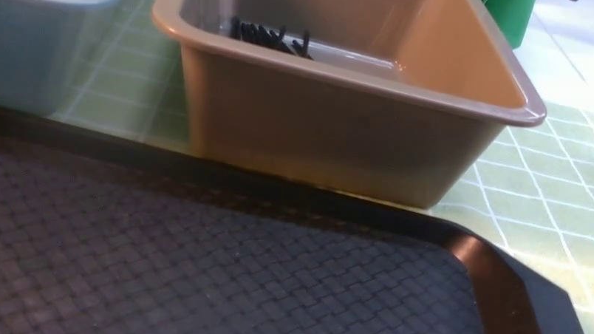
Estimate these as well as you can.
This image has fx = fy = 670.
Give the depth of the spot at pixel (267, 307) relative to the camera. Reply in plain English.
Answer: Roughly 32.5 cm.
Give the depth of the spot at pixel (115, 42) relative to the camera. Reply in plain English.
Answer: Roughly 55.1 cm.
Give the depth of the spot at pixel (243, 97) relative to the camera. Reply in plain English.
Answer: Roughly 38.6 cm.
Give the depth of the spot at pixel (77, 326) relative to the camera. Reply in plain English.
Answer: Roughly 29.1 cm.
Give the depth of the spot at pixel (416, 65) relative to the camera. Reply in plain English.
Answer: Roughly 61.5 cm.
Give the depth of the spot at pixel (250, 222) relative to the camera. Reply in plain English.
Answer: Roughly 38.2 cm.
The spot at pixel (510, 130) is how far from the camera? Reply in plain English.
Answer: It's roughly 57.7 cm from the lens.
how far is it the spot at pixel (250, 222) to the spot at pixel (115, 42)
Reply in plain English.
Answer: approx 24.4 cm
